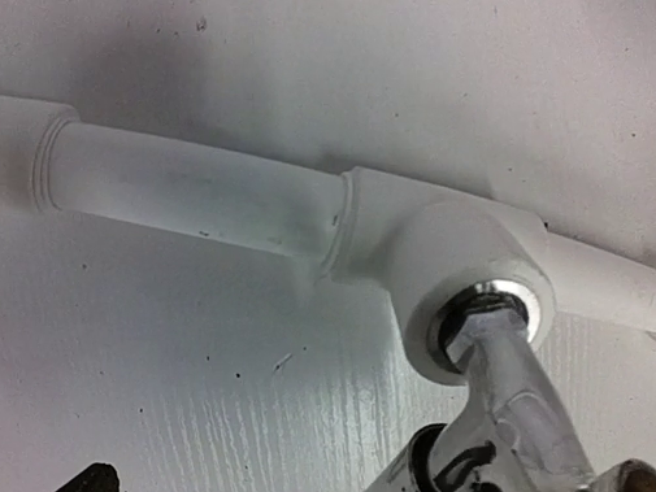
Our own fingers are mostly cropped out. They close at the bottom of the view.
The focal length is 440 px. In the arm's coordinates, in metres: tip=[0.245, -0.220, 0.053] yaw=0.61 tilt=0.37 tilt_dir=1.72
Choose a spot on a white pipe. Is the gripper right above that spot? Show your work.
White pipe: pixel (243, 200)
Going straight down, the gripper lands at: (286, 398)
Gap right in the image ≈ -0.013 m
Gap up in the image ≈ 0.067 m
Image right, in the arm's axes = (cos(yaw), sin(yaw)) = (cos(0.61), sin(0.61)) = (0.820, 0.573)
Image up, in the arm's axes = (-sin(yaw), cos(yaw)) = (-0.573, 0.820)
Move = gap right * image right + gap up * image up = -0.013 * (0.820, 0.573) + 0.067 * (-0.573, 0.820) = (-0.049, 0.047) m
Goal = tip + move = (0.245, -0.220) + (-0.049, 0.047) = (0.196, -0.173) m
Length of the move = sqrt((-0.049)^2 + 0.047^2) = 0.068 m
Lined up (within 0.02 m)? 0.068 >= 0.02, so no
